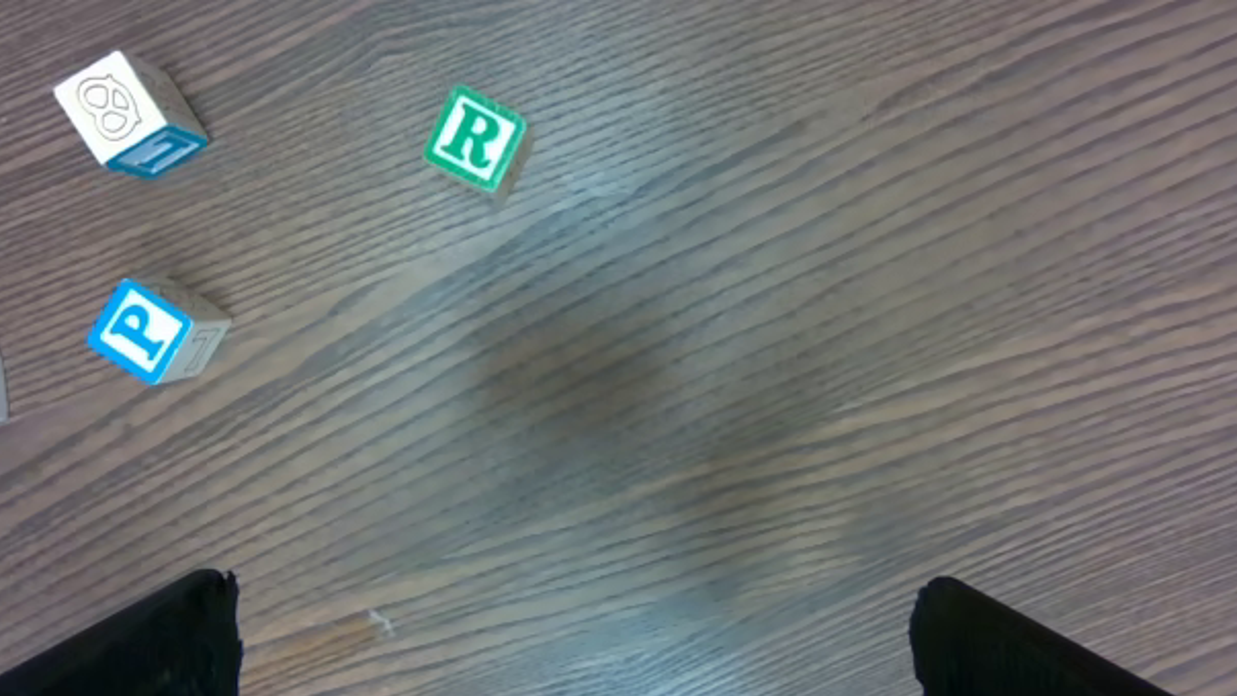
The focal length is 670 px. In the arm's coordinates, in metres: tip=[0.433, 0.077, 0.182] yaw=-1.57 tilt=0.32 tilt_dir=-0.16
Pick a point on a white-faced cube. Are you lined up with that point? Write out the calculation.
White-faced cube: at (119, 99)
Going straight down, the gripper lands at: (574, 397)
Error right in the image ≈ -0.160 m
Error up in the image ≈ 0.112 m
Image right, in the arm's axes = (cos(yaw), sin(yaw)) = (cos(-1.57), sin(-1.57)) = (0.001, -1.000)
Image up, in the arm's axes = (-sin(yaw), cos(yaw)) = (1.000, 0.001)
Move = error right * image right + error up * image up = -0.160 * (0.001, -1.000) + 0.112 * (1.000, 0.001) = (0.112, 0.160) m
Target = tip + move = (0.433, 0.077) + (0.112, 0.160) = (0.545, 0.237) m
Distance to move = sqrt(0.112^2 + 0.160^2) = 0.195 m
Lined up (within 0.02 m)? 0.195 >= 0.02, so no
